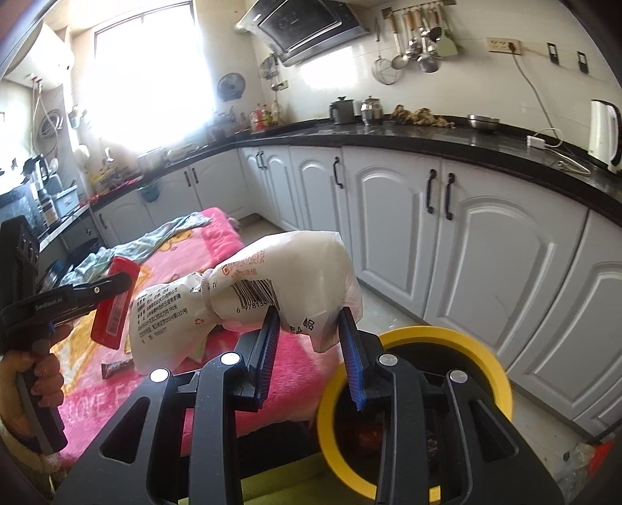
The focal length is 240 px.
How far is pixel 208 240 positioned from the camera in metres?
0.618

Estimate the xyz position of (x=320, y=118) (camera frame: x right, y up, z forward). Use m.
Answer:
(0.088, 1.028, 1.585)

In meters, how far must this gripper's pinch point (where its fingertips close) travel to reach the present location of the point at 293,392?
0.172

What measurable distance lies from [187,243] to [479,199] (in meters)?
0.787

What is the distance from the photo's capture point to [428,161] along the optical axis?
1.731 ft

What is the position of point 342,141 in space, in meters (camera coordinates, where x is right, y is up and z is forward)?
(0.114, 0.391, 0.752)

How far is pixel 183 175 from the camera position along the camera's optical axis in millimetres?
1557

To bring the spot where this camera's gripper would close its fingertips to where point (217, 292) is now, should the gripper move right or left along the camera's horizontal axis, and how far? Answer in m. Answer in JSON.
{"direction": "left", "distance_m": 0.050}

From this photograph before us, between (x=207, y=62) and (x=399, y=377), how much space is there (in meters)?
2.688

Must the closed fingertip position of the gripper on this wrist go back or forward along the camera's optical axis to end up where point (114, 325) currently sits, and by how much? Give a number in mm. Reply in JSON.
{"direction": "forward", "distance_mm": 30}

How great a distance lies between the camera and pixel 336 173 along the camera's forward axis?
2.892ft

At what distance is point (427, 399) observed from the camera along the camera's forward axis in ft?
0.202

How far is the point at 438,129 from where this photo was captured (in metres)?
0.695

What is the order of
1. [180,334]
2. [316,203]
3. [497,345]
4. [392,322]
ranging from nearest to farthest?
[180,334] → [497,345] → [392,322] → [316,203]

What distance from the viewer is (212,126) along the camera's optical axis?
1.913 meters

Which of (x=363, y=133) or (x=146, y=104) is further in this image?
(x=146, y=104)

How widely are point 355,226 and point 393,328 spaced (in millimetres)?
458

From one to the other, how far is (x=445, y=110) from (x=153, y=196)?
1890 mm

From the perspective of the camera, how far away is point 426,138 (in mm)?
482

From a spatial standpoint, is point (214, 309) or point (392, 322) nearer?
point (214, 309)

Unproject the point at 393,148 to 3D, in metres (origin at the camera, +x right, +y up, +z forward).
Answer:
(0.238, 0.301, 0.596)

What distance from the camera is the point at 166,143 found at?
1.742 metres

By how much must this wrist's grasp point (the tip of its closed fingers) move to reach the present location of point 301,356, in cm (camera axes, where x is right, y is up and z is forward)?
(-1.1, -9.1, 15.4)

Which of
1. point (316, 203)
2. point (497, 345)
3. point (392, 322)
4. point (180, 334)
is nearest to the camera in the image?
point (180, 334)

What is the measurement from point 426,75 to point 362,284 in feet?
3.642

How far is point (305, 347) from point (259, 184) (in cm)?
155.1

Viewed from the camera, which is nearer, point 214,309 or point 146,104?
point 214,309
